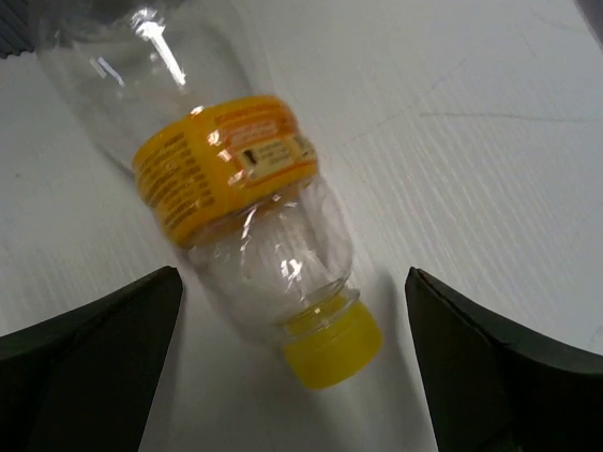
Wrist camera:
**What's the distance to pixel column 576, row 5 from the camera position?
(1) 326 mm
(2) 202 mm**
2

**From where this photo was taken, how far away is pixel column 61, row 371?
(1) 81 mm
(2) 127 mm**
1

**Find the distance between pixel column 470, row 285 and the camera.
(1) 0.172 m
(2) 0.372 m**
1

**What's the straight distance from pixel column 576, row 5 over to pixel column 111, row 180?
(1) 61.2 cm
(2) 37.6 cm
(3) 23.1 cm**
3

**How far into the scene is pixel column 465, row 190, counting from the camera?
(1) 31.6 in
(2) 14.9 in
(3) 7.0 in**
3

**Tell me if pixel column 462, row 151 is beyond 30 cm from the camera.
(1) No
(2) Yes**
1

